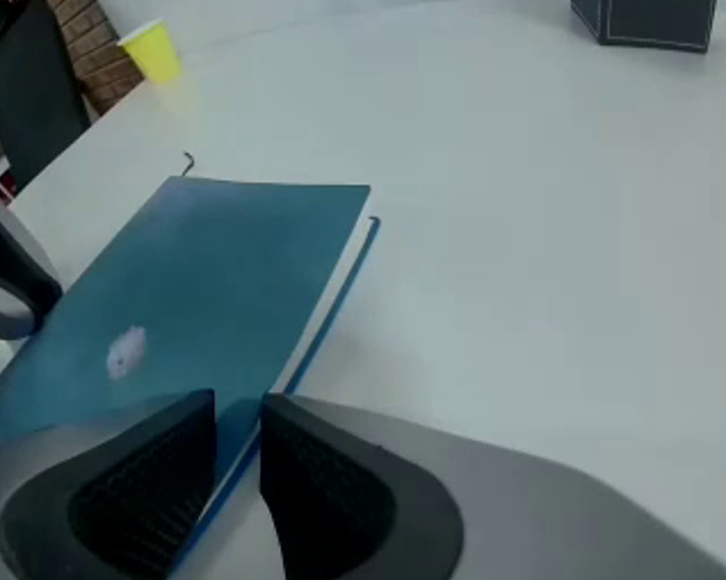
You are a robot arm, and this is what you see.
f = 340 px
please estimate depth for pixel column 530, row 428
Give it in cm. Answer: 10.6 cm
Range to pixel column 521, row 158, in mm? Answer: 162 mm
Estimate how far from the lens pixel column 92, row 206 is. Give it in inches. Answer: 8.7 in
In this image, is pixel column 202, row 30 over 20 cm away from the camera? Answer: yep
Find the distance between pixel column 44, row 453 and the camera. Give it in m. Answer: 0.051 m
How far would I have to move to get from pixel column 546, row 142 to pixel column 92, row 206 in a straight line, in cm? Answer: 32.2 cm
